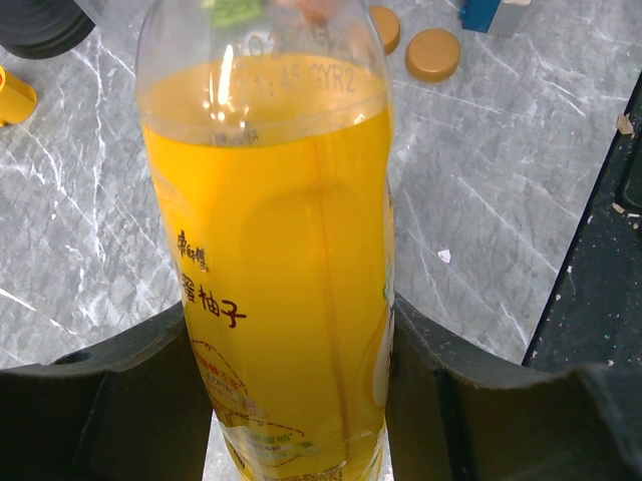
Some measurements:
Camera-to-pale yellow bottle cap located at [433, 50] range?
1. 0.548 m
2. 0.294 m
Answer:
2.
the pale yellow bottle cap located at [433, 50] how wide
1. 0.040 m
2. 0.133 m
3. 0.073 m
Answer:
1.
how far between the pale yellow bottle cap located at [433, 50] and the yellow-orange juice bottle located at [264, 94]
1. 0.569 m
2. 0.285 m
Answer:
2.
